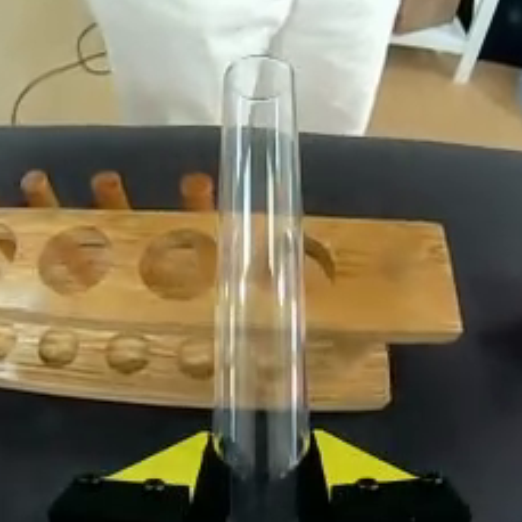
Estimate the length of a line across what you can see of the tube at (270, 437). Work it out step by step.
Physical size ~ 1.9 cm
Edge pixels: (215, 437), (306, 437)
Apparent size = 306 - 215 = 91 px
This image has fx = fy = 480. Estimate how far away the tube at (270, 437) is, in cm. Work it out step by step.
Distance = focal length * physical size / apparent size = 480 * 1.9 / 91 = 10.0 cm
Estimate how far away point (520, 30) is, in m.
1.45
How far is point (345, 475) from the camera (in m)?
0.09
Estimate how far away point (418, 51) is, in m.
1.56
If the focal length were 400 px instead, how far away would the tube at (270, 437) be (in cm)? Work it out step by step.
Distance = focal length * physical size / apparent size = 400 * 1.9 / 91 = 8.4 cm
